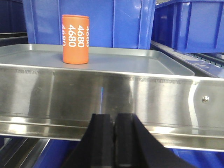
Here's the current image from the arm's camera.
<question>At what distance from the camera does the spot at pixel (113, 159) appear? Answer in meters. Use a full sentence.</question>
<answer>The depth of the spot at pixel (113, 159) is 0.07m.</answer>
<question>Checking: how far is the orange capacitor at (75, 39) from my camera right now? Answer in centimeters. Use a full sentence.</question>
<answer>Seen from the camera, the orange capacitor at (75, 39) lies at a depth of 29cm.</answer>
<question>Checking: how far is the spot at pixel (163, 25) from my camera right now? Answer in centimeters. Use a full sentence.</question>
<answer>The distance from the camera to the spot at pixel (163, 25) is 69cm.</answer>
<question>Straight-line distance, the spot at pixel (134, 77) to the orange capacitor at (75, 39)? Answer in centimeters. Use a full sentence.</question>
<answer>Going straight from the spot at pixel (134, 77) to the orange capacitor at (75, 39) covers 15cm.</answer>
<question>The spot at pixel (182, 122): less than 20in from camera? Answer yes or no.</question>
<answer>Yes</answer>
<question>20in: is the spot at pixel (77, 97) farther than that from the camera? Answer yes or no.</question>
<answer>No</answer>
